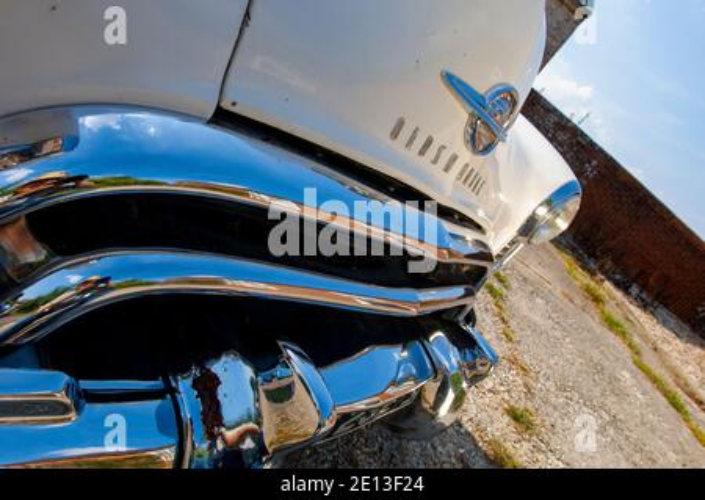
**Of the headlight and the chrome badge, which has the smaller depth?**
The chrome badge

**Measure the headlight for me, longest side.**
0.7 ft

